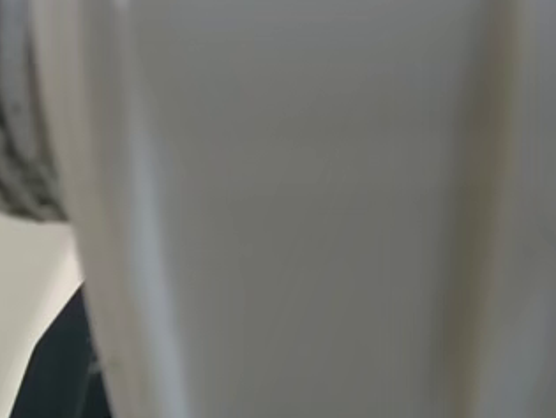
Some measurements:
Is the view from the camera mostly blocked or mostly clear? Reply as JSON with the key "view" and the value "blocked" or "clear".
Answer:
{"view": "blocked"}
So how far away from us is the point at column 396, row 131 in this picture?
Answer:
5.5 cm
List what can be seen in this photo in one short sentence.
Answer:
A large blurry pale grey surface, a grey textured thing at the upper left, and a dark shape at the lower left over a pale background.
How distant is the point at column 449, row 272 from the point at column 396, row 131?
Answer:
1.3 cm
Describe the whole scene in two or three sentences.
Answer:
A smooth, pale grey or off-white surface is very close to the camera and fills most of the frame, too blurry to identify for certain. It has a lighter vertical streak on the left and a tan vertical band on the right. Along the left edge there is a grey, textured thing near the top and a dark angular shape near the bottom, with a pale area between them.
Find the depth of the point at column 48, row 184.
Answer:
6.1 cm
